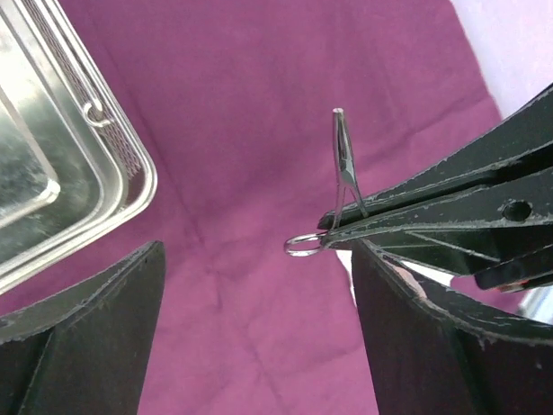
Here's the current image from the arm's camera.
how far till the fingertips are even with the cloth at (x=232, y=59)
Answer in centimeters. Just the number. 25.8
Relative to the gripper, is the cloth at (x=232, y=59) on the left? Yes or no? yes
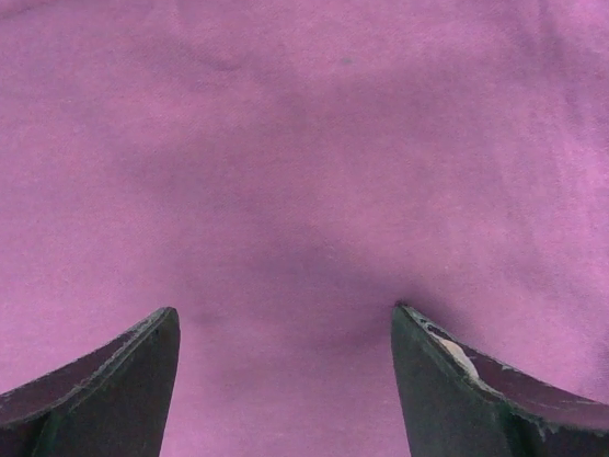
how far till the fingertips are even with the cloth at (x=277, y=161)
Answer in centimeters. Just the number. 2.8
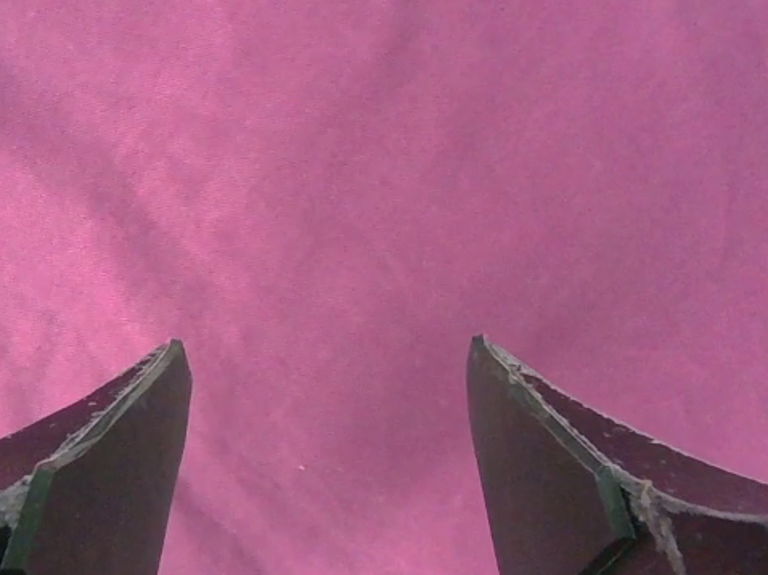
how far till the fingertips are even with the cloth at (x=315, y=132)
Answer in centimeters. Just the number. 11.3
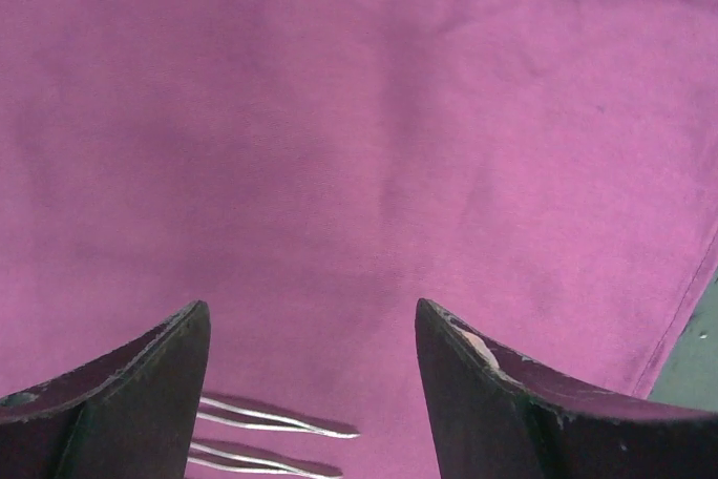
how far till the fingertips are even with the cloth at (x=304, y=163)
Answer in centimeters. Just the number. 5.6
